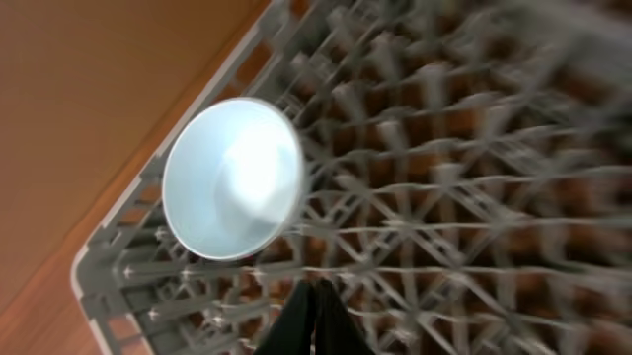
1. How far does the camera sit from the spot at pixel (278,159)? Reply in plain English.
In camera coordinates, the spot at pixel (278,159) has a depth of 258 mm.
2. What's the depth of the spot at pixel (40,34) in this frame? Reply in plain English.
From the viewpoint of this photo, the spot at pixel (40,34) is 326 mm away.
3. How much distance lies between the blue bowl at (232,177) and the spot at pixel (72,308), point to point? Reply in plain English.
A straight line from the blue bowl at (232,177) to the spot at pixel (72,308) would be 387 mm long.
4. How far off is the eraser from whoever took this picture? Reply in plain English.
I can't find the eraser in this picture.
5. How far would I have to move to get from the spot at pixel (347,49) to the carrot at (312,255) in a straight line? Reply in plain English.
I can't answer that: there isn't a carrot in the photo.
